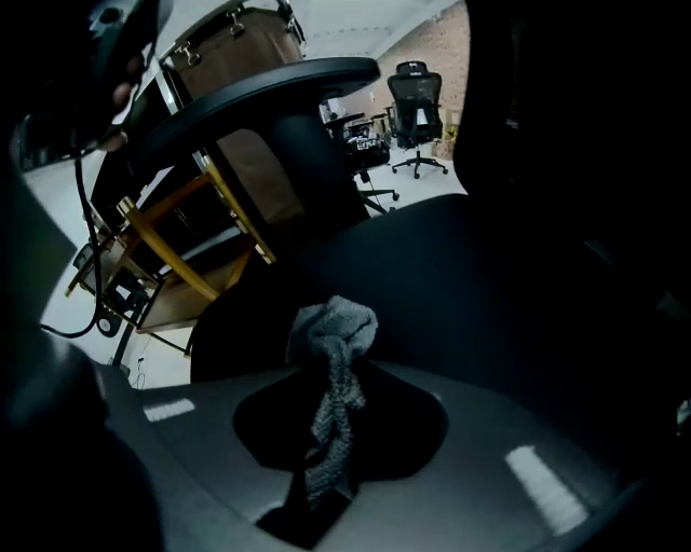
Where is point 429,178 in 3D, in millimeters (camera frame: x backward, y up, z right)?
(-1586, 1135, 949)

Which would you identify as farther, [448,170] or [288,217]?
[448,170]

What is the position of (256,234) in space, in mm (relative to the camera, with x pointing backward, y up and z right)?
(-437, 126, -264)

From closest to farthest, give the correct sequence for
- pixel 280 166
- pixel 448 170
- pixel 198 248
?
pixel 280 166
pixel 198 248
pixel 448 170

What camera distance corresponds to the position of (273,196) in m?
0.438

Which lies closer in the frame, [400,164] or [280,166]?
[280,166]

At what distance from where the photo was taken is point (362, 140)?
2.565 ft

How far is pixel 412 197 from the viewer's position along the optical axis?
135.7 cm

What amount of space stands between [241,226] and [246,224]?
104 millimetres

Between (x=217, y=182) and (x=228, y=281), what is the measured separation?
0.814 feet

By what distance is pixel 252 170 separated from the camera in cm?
36.6

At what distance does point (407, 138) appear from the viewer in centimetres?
136.2

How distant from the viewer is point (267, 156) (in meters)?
0.365

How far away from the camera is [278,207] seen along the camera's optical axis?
18.19 inches

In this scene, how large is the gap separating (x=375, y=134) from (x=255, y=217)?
0.874m

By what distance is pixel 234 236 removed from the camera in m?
0.491

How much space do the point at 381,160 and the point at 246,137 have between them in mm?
794

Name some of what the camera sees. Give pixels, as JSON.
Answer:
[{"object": "seat", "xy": [454, 280]}, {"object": "bunched grey cloth", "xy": [333, 371]}]
